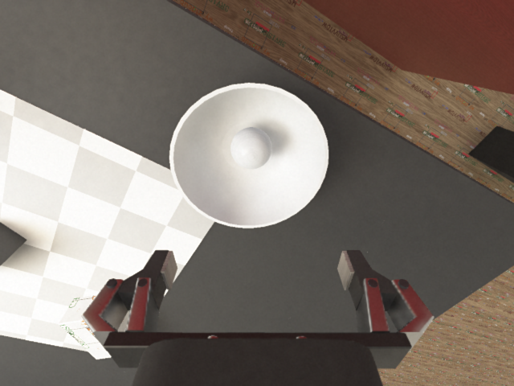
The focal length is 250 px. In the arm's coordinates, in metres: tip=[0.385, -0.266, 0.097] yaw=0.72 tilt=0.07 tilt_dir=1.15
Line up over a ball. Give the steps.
Ball: at (251, 148)
Going straight down, the gripper lands at: (249, 168)
Error right in the picture ≈ 0.002 m
Error up in the picture ≈ 0.026 m
Picture right, in the arm's axes = (cos(yaw), sin(yaw)) = (cos(0.72), sin(0.72)) = (0.752, 0.659)
Picture up, in the arm's axes = (-sin(yaw), cos(yaw)) = (-0.659, 0.752)
Move = error right × picture right + error up × picture up = 0.002 × (0.752, 0.659) + 0.026 × (-0.659, 0.752) = (-0.016, 0.021) m
New position = tip + move = (0.385, -0.266) + (-0.016, 0.021) = (0.369, -0.245) m
Distance to move = √((-0.016)² + 0.021²) = 0.026 m
Already lined up (within 0.02 m)? 0.026 ≥ 0.02, so no
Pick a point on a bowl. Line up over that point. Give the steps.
Bowl: at (238, 186)
Going straight down, the gripper lands at: (249, 168)
Error right in the picture ≈ -0.013 m
Error up in the picture ≈ -0.031 m
Picture right, in the arm's axes = (cos(yaw), sin(yaw)) = (cos(0.72), sin(0.72)) = (0.752, 0.659)
Picture up, in the arm's axes = (-sin(yaw), cos(yaw)) = (-0.659, 0.752)
Move = error right × picture right + error up × picture up = -0.013 × (0.752, 0.659) + (-0.031) × (-0.659, 0.752) = (0.011, -0.032) m
New position = tip + move = (0.385, -0.266) + (0.011, -0.032) = (0.396, -0.298) m
Distance to move = √(0.011² + (-0.032)²) = 0.034 m
Already lined up (within 0.02 m)? 0.034 ≥ 0.02, so no
